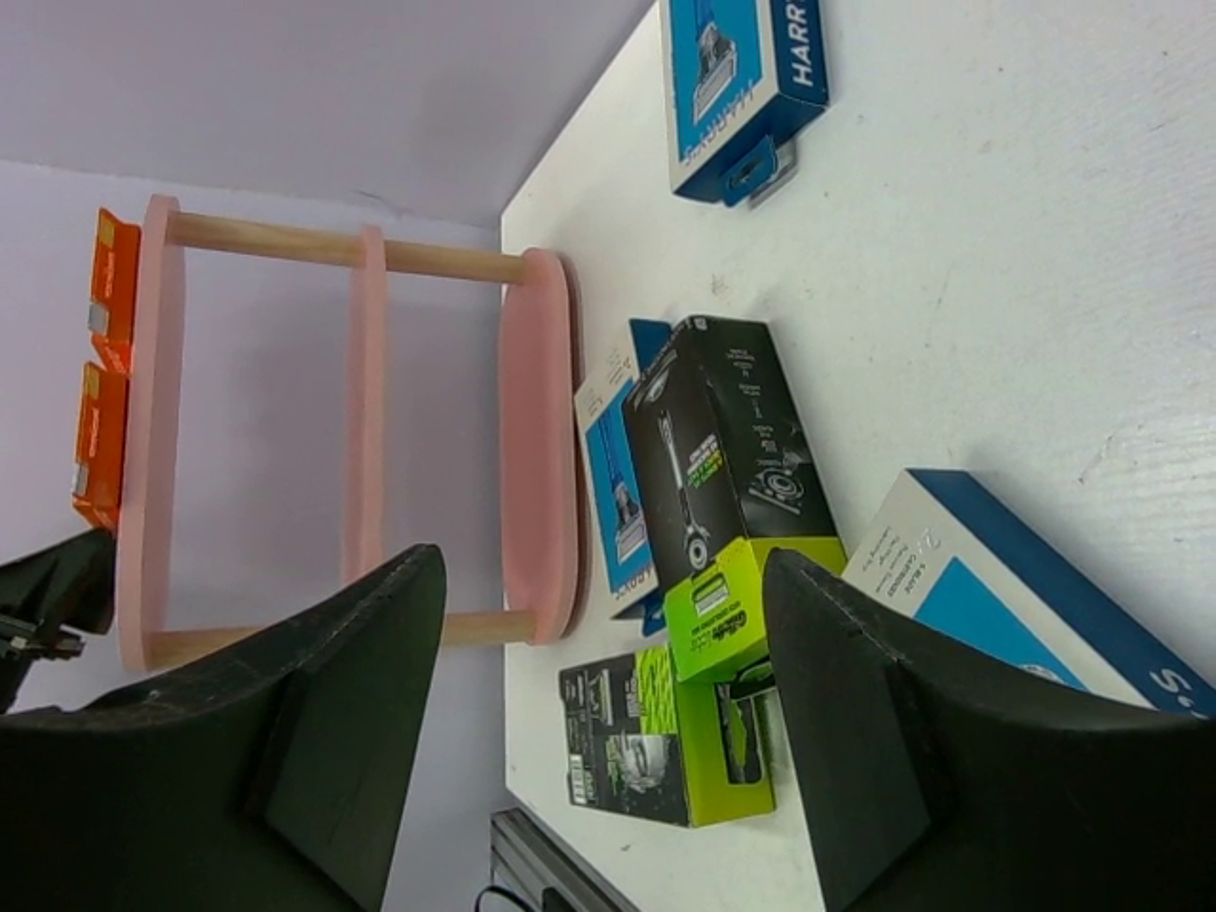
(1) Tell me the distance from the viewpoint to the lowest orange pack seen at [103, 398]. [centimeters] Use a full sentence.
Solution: The depth of the lowest orange pack seen at [103, 398] is 52.0 cm.
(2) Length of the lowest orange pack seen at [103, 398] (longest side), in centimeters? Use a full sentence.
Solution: At full length, the lowest orange pack seen at [103, 398] measures close to 11.6 cm.
